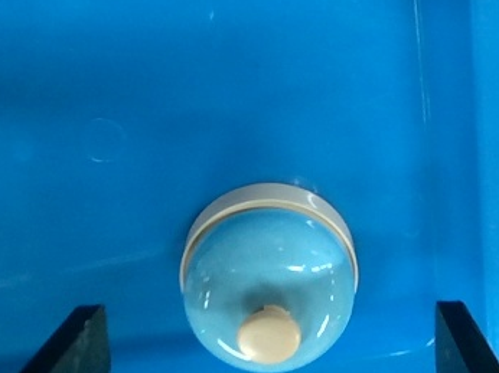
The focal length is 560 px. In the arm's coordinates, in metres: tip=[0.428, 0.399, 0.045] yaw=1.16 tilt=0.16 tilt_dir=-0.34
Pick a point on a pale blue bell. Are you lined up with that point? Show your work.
Pale blue bell: pixel (268, 278)
Going straight down, the gripper lands at: (272, 295)
Offset right in the picture: about -0.001 m
Offset up in the picture: about 0.004 m
Picture right, in the arm's axes = (cos(yaw), sin(yaw)) = (cos(1.16), sin(1.16)) = (0.399, 0.917)
Picture up, in the arm's axes = (-sin(yaw), cos(yaw)) = (-0.917, 0.399)
Move = offset right * picture right + offset up * picture up = -0.001 * (0.399, 0.917) + 0.004 * (-0.917, 0.399) = (-0.004, 0.001) m
Goal = tip + move = (0.428, 0.399) + (-0.004, 0.001) = (0.424, 0.400) m
Length of the move = sqrt((-0.004)^2 + 0.001^2) = 0.004 m
Lined up (within 0.02 m)? 0.004 < 0.02, so yes
